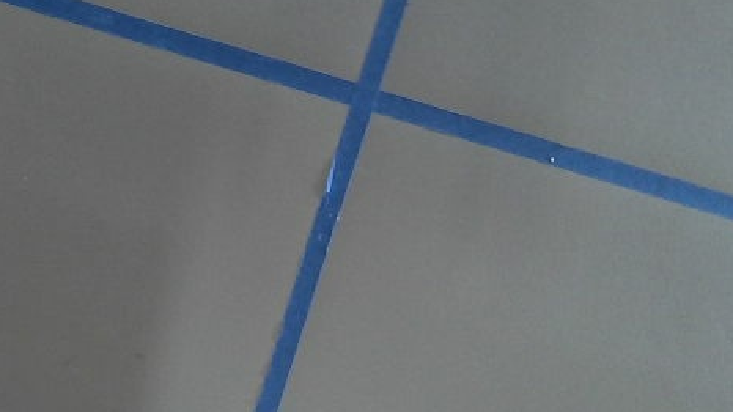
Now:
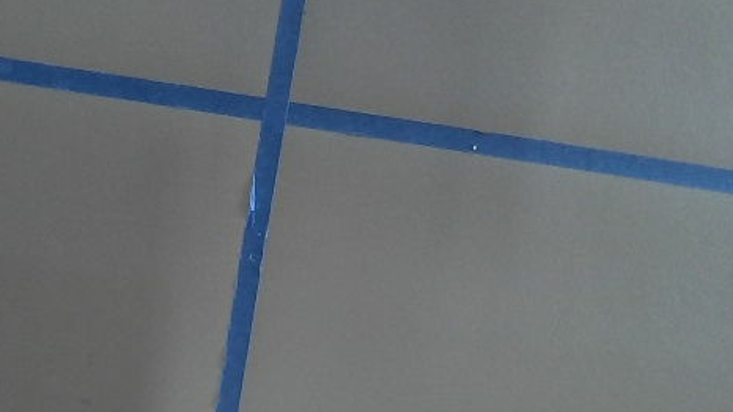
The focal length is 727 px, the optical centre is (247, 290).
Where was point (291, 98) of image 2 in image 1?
[382, 87]
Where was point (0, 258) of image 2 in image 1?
[76, 205]
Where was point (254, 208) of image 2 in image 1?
[329, 189]
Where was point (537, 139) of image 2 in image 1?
[613, 160]
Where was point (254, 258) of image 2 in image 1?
[322, 238]
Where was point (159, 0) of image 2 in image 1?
out of view
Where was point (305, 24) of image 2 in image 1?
[406, 15]
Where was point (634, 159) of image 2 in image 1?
[703, 192]
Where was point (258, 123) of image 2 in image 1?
[346, 107]
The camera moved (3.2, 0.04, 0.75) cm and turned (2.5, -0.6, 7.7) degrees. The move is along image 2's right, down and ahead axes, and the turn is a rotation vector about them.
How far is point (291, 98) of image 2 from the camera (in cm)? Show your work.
Same point in image 1: (382, 87)
Lens distortion: small
With the camera's turn undone = (382, 87) rotated by (-2.5, 0.6, -7.7) degrees = (362, 104)
Shift in x = 362 − 291 = 71 px
Pixels from centre = 362 − 247 = 115 px
Depth = (focal length × move right − pixels from centre × move ahead) / shift = (727 × 3.2 − 115 × 0.75) / 71 = (2326.4 − 86.25) / 71 = 2240.15 / 71 = 31.6 cm
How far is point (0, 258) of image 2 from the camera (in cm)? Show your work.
Same point in image 1: (76, 205)
Lens distortion: small
With the camera's turn undone = (76, 205) rotated by (-2.5, 0.6, -7.7) degrees = (77, 260)
Shift in x = 77 − 0 = 77 px
Pixels from centre = 77 − 247 = -170 px
Depth = (focal length × move right − pixels from centre × move ahead) / shift = (727 × 3.2 − (-170) × 0.75) / 77 = (2326.4 − (-127.5)) / 77 = 2453.9 / 77 = 31.9 cm
